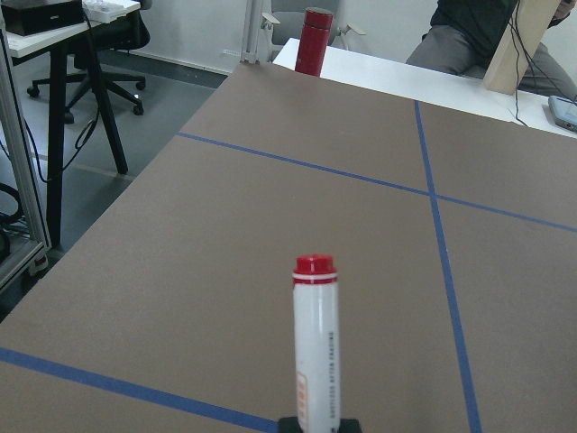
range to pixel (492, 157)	0.769 m
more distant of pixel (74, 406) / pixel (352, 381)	pixel (352, 381)
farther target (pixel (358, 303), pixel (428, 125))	pixel (428, 125)
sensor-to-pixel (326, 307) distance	0.139 m
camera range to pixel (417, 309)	0.443 m
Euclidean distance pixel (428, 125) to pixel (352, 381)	0.614 m
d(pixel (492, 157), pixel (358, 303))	0.494 m
